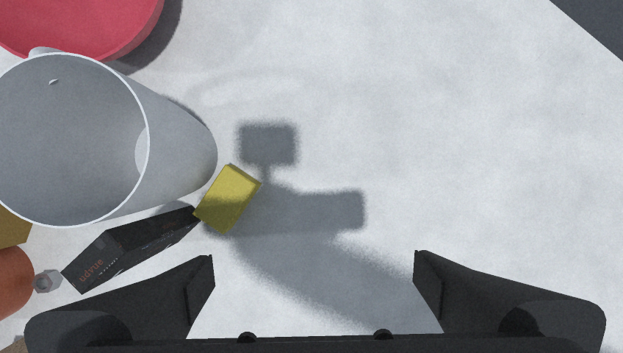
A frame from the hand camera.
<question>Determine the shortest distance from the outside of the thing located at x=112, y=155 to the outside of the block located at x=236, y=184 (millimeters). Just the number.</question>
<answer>9</answer>
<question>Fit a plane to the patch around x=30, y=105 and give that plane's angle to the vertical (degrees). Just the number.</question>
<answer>1</answer>
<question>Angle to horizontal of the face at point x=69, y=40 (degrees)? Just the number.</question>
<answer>34</answer>
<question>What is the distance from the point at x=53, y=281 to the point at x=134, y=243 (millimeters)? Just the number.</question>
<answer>184</answer>
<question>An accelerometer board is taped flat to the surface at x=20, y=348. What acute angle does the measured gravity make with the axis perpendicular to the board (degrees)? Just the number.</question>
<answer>90</answer>
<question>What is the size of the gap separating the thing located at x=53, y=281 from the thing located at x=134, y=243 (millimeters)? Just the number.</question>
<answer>120</answer>
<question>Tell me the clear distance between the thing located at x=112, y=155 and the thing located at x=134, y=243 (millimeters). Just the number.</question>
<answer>6</answer>
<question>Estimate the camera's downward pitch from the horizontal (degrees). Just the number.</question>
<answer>89</answer>
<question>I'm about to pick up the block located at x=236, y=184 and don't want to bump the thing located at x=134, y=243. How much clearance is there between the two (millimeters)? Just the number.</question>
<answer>6</answer>
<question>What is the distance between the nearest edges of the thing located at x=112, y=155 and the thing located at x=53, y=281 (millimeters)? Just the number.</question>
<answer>133</answer>
